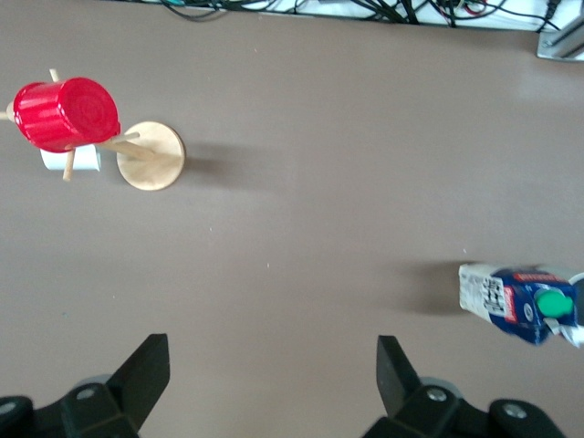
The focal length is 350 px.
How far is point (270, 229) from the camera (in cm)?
63.0
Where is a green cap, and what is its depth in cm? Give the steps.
Position in the image: (554, 305)
Opposite edges: (550, 289), (559, 317)
Size in pixels = √((559 − 550)² + (317 − 289)²) = 29 px
Real size ≈ 3.2 cm
Distance from the camera = focal length × real size ÷ size in pixels = 350 × 3.2 ÷ 29 = 38.6 cm
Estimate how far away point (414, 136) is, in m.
0.60
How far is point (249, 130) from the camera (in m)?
0.63
